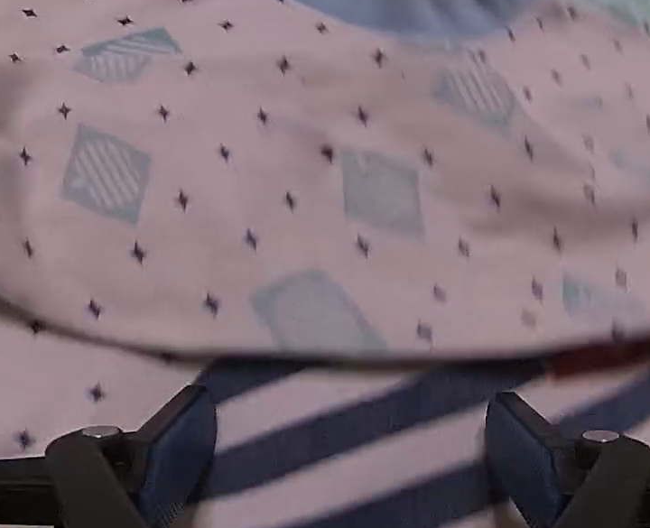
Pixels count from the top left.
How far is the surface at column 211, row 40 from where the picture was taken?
roughly 222 mm
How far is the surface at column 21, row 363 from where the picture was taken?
roughly 154 mm
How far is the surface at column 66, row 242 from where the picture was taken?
roughly 168 mm
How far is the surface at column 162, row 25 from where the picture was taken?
roughly 220 mm
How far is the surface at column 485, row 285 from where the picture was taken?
roughly 187 mm
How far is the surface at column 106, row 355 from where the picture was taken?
roughly 160 mm
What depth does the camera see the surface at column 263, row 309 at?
roughly 170 mm
